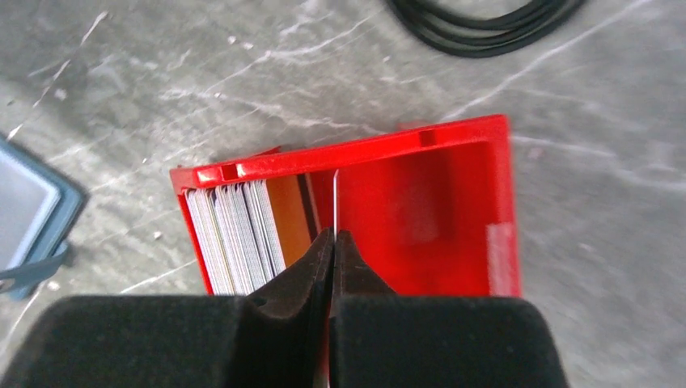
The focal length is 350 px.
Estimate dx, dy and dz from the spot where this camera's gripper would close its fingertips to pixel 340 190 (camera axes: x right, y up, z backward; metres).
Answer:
(0.000, 0.020, -0.086)

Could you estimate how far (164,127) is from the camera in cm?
23.2

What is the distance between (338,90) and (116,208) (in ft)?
0.58

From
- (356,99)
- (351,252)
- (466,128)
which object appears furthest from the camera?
(356,99)

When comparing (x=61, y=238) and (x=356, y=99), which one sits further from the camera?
(x=61, y=238)

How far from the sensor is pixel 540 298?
249 mm

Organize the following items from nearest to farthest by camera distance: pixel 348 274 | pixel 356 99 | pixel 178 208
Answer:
pixel 348 274 < pixel 356 99 < pixel 178 208

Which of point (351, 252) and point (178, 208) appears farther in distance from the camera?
point (178, 208)

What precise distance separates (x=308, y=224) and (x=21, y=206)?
0.20m

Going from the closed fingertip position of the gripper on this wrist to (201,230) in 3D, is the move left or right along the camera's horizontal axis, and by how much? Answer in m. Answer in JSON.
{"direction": "left", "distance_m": 0.074}

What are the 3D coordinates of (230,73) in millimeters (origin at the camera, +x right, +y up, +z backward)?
(-76, 76, -223)

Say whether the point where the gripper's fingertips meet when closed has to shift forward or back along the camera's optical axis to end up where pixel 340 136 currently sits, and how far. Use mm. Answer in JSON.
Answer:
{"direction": "forward", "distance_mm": 80}

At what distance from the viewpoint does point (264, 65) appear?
22.1 centimetres

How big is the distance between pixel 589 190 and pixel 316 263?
0.21 metres

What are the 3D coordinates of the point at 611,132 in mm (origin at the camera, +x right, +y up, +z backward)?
(168, 39, -222)

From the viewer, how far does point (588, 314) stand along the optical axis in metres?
0.25

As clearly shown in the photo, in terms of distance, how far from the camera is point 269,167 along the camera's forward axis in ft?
0.53

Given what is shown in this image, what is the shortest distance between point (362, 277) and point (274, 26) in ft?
0.60

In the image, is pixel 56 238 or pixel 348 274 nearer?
pixel 348 274

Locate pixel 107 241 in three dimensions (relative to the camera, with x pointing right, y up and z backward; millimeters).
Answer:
(-175, -36, -252)

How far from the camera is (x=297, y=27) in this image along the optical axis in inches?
8.48

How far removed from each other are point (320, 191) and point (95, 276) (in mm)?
183

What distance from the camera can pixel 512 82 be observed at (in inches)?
8.57

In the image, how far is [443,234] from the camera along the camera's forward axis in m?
0.24

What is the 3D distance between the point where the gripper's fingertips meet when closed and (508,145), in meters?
0.08

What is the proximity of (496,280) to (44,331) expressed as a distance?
0.17 m

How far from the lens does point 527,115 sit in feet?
0.73
